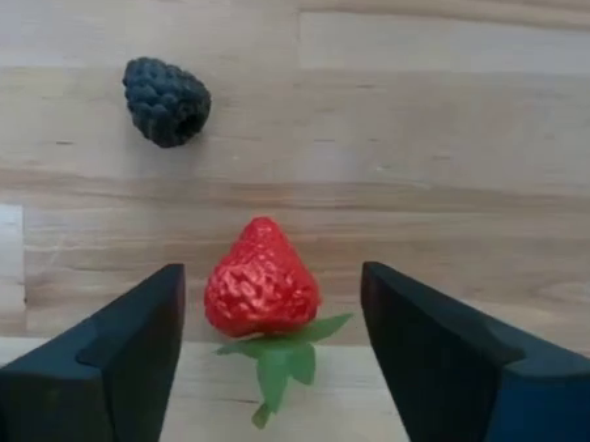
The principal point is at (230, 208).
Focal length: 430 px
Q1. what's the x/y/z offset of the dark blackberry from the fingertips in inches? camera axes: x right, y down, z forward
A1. [-1.2, -1.9, 0.2]

